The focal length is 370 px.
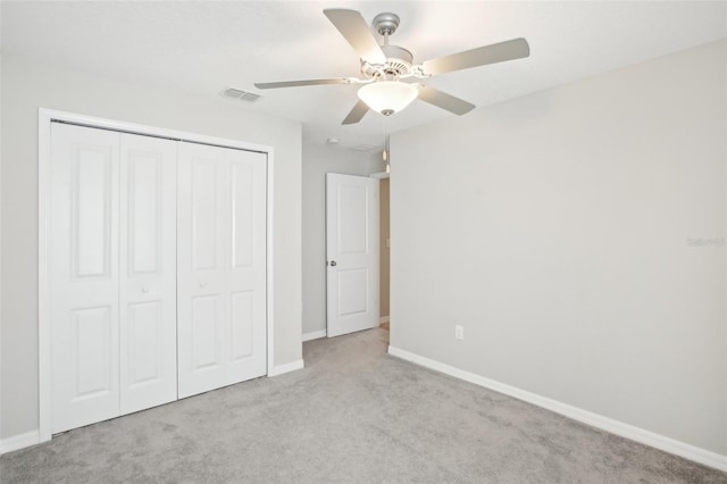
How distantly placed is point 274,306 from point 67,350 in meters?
1.49

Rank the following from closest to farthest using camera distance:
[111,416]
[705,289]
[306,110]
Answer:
1. [705,289]
2. [111,416]
3. [306,110]

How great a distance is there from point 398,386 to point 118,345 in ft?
7.05

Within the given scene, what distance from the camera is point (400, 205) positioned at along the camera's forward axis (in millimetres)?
3941

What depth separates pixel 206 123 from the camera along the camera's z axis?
2998 millimetres

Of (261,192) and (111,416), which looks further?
(261,192)

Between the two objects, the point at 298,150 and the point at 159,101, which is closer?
the point at 159,101

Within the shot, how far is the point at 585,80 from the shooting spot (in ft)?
8.43

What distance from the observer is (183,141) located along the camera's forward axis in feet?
9.56

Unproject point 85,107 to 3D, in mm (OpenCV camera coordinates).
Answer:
(-1858, -901, 2494)

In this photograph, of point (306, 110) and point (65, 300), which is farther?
point (306, 110)

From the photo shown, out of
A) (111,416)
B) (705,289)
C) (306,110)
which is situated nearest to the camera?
(705,289)

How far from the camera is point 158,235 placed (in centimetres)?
280

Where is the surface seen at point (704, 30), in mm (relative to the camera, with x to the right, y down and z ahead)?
(1797, -1115, 1963)

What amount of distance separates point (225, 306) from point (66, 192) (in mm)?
1365

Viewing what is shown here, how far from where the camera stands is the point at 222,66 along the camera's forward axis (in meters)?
2.39

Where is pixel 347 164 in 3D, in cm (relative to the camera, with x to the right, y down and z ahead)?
(-21, -101, 484)

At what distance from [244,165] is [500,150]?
217cm

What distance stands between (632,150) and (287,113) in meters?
2.61

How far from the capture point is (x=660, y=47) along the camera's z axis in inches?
84.4

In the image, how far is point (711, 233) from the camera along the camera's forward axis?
211 cm

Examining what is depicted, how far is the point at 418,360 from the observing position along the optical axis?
373 cm

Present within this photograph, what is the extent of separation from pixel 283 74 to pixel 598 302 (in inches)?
103
